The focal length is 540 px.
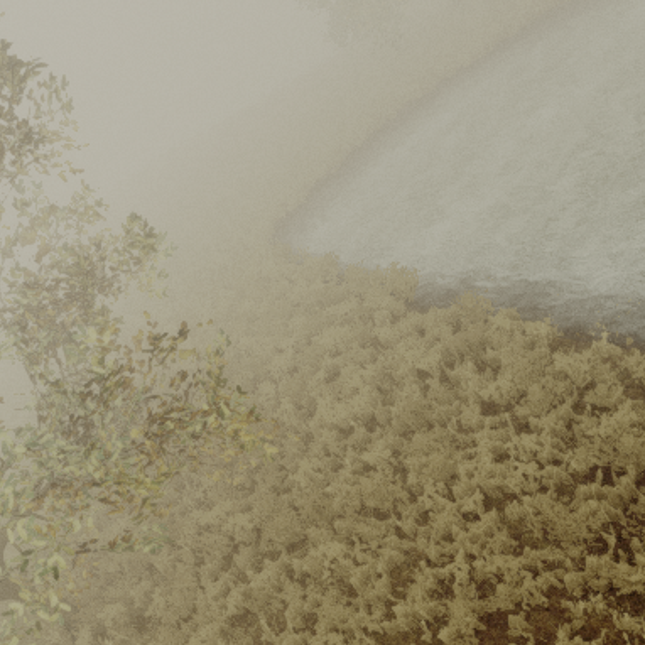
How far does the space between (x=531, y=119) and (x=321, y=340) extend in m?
9.71

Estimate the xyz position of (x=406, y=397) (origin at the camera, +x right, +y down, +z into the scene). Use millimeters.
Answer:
(1437, 1366, 9624)

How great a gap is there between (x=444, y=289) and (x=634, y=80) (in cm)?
818

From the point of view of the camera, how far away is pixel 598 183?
12.6m

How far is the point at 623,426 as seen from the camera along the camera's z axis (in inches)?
275

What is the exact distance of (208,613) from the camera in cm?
787

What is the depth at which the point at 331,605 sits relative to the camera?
7.02 m

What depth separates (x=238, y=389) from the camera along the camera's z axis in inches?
292

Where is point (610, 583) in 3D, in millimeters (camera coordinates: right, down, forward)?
(3151, 2900, 5991)

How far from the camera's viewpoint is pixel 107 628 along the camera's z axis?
832 cm

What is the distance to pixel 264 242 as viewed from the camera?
19.0 meters

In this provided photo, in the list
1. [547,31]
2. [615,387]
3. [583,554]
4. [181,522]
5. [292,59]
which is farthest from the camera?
[292,59]

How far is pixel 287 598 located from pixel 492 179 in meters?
11.9

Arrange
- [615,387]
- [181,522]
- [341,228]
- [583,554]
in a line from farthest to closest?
[341,228] > [181,522] > [615,387] > [583,554]

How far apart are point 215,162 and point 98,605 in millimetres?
29414

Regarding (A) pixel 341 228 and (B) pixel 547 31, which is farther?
(B) pixel 547 31

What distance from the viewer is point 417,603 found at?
6.38 m

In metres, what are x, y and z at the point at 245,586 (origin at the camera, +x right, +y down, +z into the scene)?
(-1.20, 4.11, 7.91)

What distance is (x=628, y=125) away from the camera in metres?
13.8

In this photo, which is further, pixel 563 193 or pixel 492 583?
pixel 563 193

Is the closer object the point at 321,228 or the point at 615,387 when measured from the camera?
the point at 615,387

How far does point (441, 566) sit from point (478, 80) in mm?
18893
